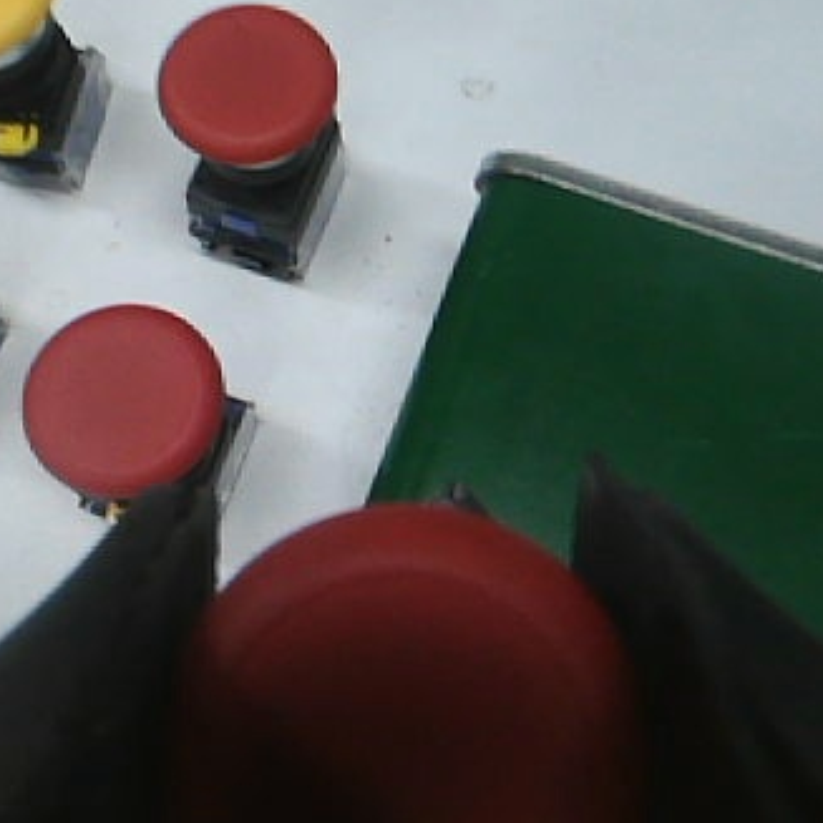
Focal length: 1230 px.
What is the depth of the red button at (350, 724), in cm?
9.7
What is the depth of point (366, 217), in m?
0.326
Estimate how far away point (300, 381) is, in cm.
31.1
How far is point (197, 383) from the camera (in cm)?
23.6
